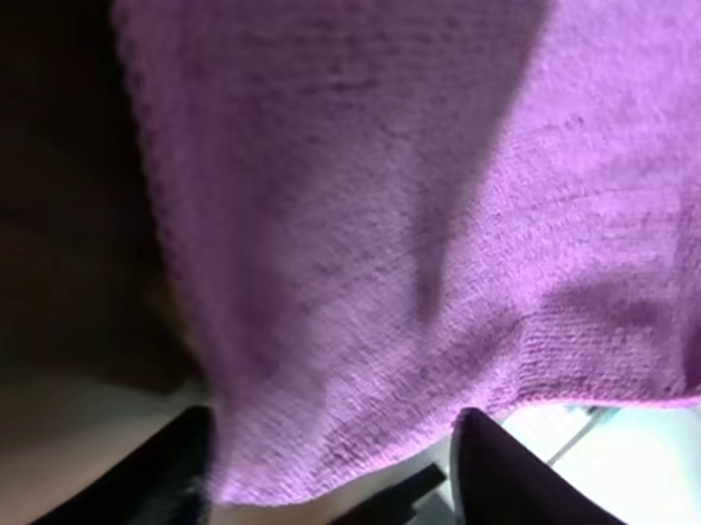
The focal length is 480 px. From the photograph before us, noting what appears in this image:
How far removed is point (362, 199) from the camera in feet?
0.26

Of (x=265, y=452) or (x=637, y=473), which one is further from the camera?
(x=637, y=473)

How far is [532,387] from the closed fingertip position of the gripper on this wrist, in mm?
67

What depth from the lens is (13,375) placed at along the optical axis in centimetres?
6.1

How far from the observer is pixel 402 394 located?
4.16 inches

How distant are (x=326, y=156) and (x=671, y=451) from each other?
10.977 feet

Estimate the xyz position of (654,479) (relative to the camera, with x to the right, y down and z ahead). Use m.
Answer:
(1.677, 1.197, 2.663)

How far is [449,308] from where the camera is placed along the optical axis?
108 millimetres

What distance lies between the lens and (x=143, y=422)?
0.09m

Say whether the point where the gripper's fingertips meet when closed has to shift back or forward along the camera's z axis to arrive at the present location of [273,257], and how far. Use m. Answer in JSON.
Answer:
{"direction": "back", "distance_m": 0.022}

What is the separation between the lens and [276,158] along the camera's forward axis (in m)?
0.06

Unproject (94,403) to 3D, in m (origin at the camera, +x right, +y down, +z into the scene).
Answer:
(-0.043, 0.023, 0.077)

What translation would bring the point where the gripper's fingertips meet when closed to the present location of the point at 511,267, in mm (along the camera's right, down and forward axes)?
(44, -33, 22)

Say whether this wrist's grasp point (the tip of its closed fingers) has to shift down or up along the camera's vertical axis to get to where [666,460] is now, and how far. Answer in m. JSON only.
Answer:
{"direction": "down", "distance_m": 1.064}

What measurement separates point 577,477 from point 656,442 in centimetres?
47.6

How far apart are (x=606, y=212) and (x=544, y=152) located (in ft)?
0.11

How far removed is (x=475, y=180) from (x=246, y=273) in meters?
0.05

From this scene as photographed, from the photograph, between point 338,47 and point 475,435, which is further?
point 475,435

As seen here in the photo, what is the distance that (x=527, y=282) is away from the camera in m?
0.12

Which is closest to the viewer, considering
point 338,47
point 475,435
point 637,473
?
point 338,47

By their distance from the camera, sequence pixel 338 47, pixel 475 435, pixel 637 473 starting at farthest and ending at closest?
pixel 637 473, pixel 475 435, pixel 338 47

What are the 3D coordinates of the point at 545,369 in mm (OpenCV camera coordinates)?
(54, 30, 133)

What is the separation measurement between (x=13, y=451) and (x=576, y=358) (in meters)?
0.13

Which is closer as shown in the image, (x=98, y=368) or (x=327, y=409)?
(x=98, y=368)

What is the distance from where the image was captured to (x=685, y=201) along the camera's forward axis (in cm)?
13.6

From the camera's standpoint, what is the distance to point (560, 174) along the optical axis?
0.364 ft

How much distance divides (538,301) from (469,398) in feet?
0.10
